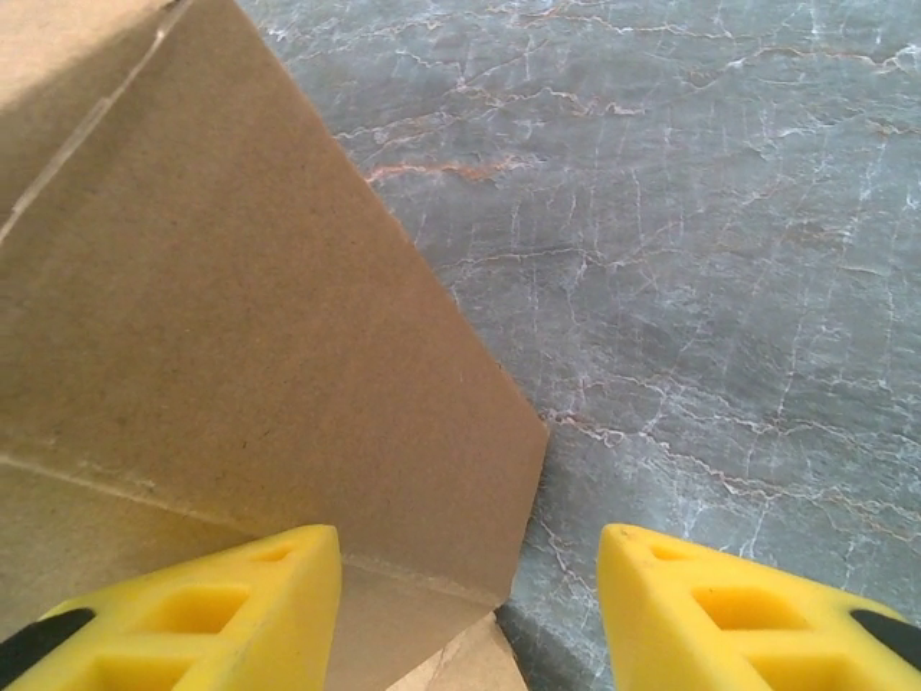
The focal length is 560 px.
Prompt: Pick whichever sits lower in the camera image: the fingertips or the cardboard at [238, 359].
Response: the fingertips

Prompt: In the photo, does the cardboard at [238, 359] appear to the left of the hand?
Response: yes

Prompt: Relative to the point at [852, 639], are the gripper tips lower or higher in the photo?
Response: higher

